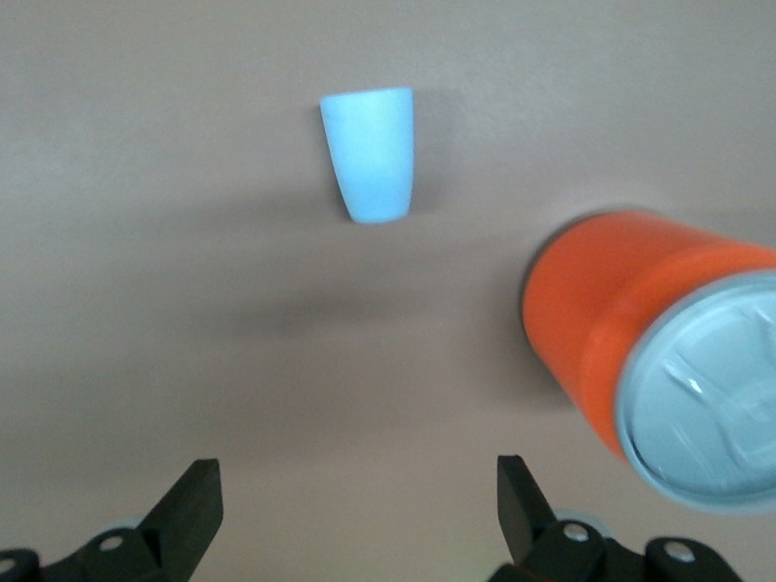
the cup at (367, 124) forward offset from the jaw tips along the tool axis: 22 centimeters.
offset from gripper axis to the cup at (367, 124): 1 centimeter left, then 17 centimeters up.
